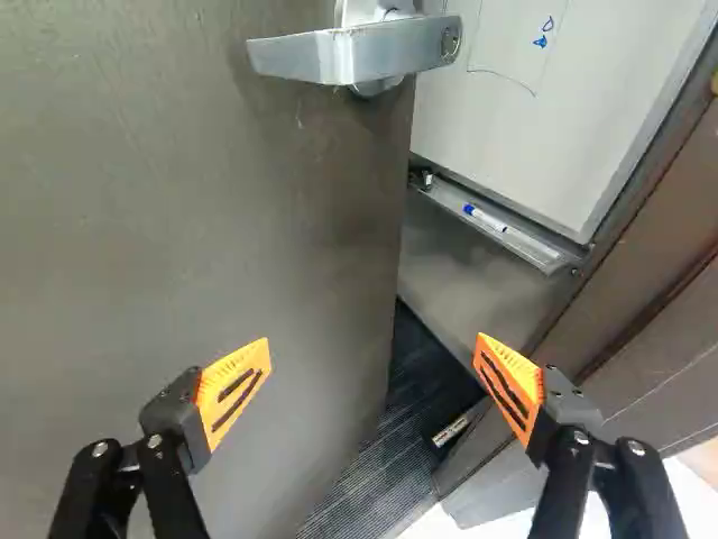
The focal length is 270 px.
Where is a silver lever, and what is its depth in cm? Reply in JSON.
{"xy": [367, 56], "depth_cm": 14.0}
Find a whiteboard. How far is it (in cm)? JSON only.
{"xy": [554, 98], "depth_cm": 45.0}
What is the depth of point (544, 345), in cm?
28.9
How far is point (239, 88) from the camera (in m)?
0.162
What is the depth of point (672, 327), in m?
0.182
